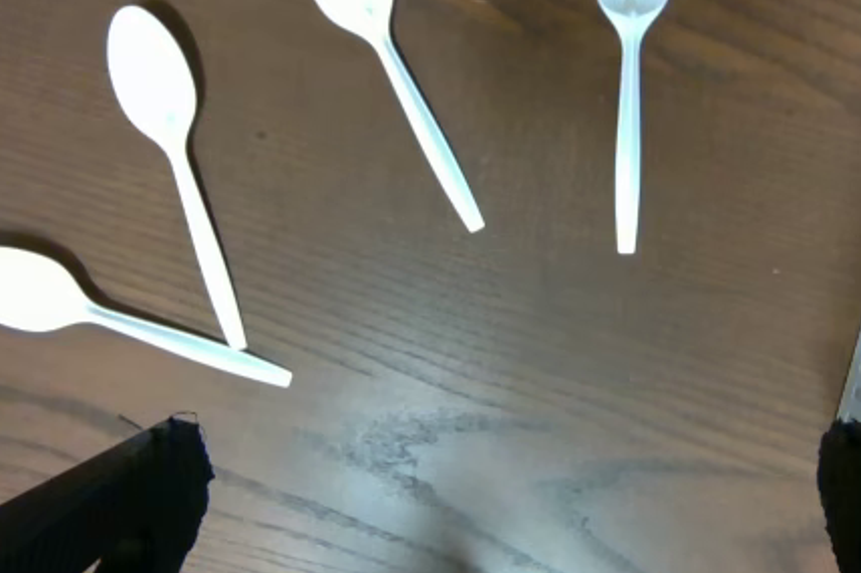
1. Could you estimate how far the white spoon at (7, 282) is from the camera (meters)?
0.310m
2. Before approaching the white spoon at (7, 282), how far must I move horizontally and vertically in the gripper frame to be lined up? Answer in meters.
Left: 0.240m, down: 0.089m
